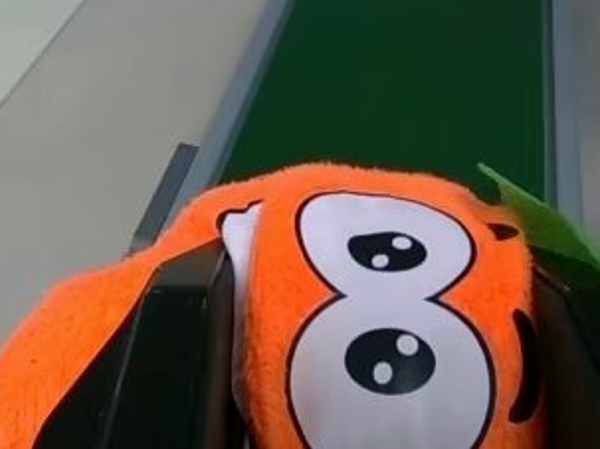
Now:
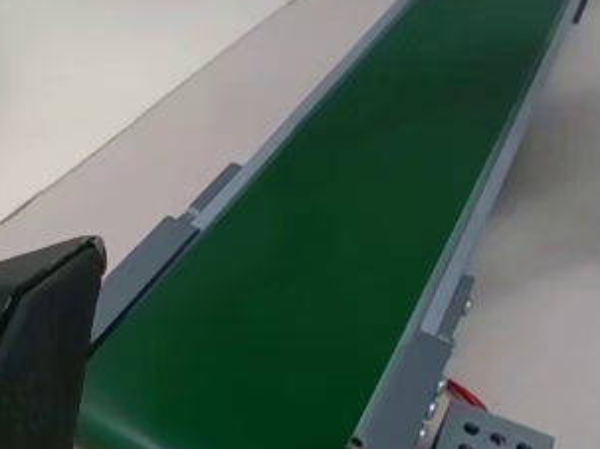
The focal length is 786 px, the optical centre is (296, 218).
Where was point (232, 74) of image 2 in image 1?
out of view
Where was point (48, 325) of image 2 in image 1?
on the gripper
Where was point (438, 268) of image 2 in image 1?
hidden
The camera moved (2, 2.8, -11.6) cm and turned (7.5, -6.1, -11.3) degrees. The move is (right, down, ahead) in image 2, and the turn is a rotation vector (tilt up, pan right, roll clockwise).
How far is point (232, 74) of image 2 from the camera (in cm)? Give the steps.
In image 1: out of view, so can't triangulate
Depth ≈ 47.8 cm
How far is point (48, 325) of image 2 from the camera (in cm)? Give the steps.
In image 1: it moves with the camera, so can't triangulate
Depth ≈ 8.0 cm
